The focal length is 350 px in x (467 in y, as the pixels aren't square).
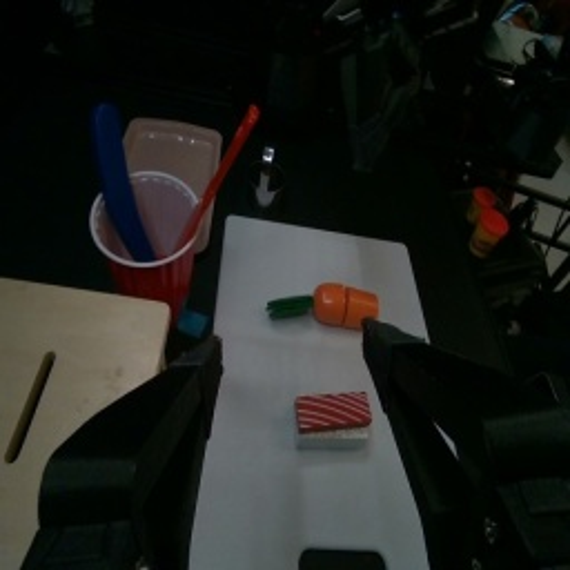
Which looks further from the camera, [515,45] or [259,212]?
[515,45]

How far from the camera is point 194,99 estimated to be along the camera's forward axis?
0.577m

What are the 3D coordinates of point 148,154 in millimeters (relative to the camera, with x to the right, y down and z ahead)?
(-197, -142, 495)

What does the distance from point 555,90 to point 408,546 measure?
1.960 ft

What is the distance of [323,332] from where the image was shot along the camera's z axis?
0.401 m

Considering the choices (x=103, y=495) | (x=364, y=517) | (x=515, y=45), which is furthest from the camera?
(x=515, y=45)

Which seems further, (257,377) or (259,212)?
(259,212)

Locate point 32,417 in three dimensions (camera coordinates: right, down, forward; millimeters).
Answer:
(-163, 63, 222)

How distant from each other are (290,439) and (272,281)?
14.7 cm

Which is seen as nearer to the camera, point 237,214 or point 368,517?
point 368,517

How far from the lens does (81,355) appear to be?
240mm

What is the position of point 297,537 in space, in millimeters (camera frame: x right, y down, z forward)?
(9, 160, 296)

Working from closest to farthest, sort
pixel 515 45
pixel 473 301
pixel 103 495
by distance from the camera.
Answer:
pixel 103 495, pixel 473 301, pixel 515 45

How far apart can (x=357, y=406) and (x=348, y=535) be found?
0.084 metres

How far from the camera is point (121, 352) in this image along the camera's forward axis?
9.61 inches

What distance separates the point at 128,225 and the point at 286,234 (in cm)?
20.4

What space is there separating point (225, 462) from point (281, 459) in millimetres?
51

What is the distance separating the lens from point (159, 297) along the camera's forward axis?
0.318 m

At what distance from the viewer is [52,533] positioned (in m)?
0.069

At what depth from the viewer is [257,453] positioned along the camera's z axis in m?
0.325

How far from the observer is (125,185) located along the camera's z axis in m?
0.315

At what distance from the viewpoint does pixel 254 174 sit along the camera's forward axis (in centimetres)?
46.6

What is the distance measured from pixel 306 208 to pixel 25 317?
0.343m
